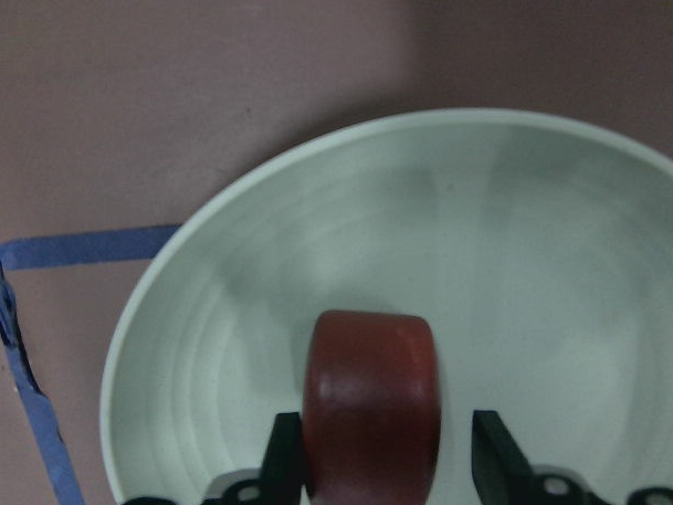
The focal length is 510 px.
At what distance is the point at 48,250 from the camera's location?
15.8cm

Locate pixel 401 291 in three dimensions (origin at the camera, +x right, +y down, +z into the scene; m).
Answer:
(0.020, 0.012, 0.155)

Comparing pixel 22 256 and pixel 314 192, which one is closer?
pixel 314 192

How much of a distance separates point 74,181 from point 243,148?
51mm

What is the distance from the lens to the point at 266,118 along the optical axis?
0.470 ft

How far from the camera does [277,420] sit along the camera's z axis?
0.149 meters

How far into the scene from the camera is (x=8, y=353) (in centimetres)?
17.1

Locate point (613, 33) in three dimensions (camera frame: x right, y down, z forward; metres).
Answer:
(0.073, -0.057, 0.134)

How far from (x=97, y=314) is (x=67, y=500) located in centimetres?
8.1

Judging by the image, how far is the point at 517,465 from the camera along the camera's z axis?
12.1 cm

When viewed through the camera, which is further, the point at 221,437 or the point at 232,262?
the point at 221,437

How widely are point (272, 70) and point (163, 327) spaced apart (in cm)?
7.8

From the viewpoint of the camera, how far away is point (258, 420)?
17.2 cm

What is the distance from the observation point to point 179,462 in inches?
6.62

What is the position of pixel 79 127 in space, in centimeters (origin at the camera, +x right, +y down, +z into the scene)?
(-7.2, -3.5, 14.6)

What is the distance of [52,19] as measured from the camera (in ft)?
0.449

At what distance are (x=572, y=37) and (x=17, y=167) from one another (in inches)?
6.26

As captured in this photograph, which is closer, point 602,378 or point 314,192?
point 314,192

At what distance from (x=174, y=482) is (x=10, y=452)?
0.067 metres

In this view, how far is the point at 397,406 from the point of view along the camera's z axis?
4.93 inches

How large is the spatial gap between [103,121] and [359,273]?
0.085 metres
